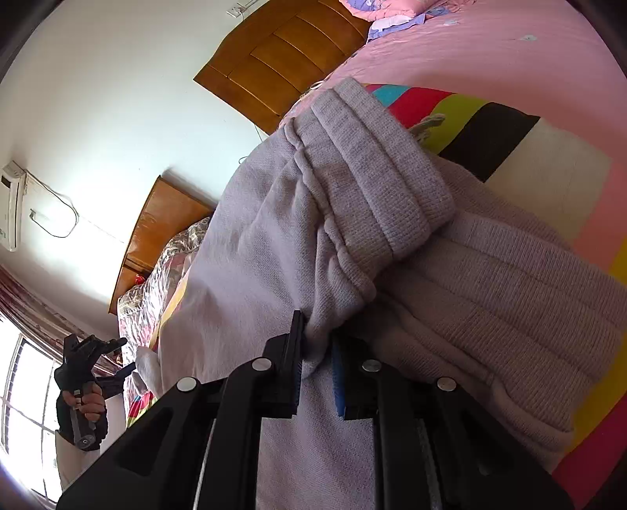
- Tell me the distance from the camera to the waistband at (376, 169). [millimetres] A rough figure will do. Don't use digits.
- One hundred four millimetres
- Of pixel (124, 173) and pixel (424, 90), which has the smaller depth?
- Pixel (424, 90)
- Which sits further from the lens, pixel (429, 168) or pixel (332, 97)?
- Pixel (332, 97)
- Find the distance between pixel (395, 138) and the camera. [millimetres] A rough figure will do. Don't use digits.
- One hundred two millimetres
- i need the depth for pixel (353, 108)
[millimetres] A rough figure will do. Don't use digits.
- One hundred twenty millimetres
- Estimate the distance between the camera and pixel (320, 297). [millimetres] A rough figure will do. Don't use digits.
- One hundred six millimetres
